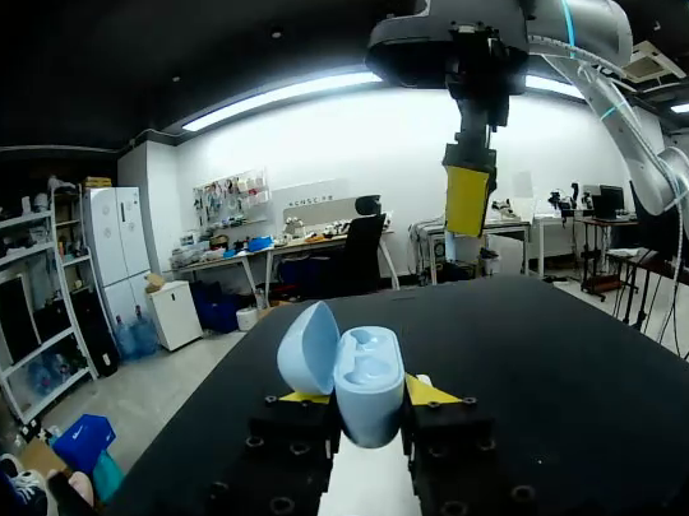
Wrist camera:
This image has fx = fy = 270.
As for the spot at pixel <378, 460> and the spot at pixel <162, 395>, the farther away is the spot at pixel <162, 395>.
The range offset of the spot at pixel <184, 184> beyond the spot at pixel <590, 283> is 4.8 feet.
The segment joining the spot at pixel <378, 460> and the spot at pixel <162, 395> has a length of 6.8 feet.
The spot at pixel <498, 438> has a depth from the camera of 0.6 feet.
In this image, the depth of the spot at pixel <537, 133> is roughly 8.1 feet.
